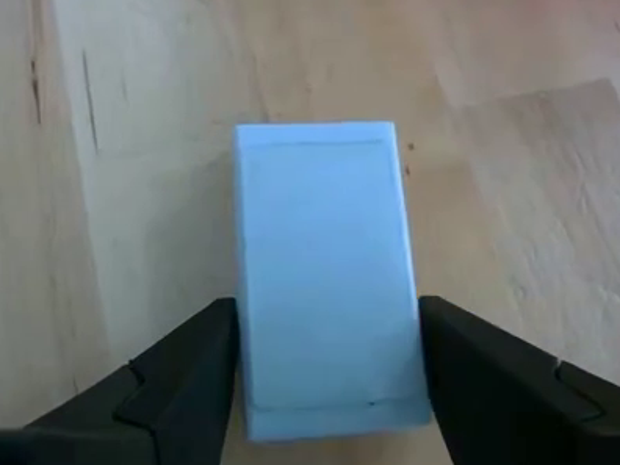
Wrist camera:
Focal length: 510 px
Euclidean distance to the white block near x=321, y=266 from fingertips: 1.9 cm
